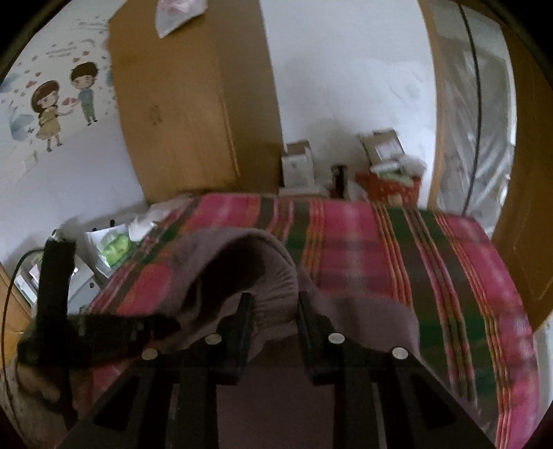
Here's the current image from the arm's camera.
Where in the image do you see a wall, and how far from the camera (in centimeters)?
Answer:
x=346, y=69, 82.8 centimetres
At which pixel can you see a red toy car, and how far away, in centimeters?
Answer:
I'd need a view that shows the red toy car, and this one doesn't.
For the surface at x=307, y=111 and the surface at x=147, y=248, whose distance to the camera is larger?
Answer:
the surface at x=307, y=111
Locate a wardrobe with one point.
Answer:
x=187, y=104
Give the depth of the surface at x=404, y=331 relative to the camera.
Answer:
12.2 centimetres
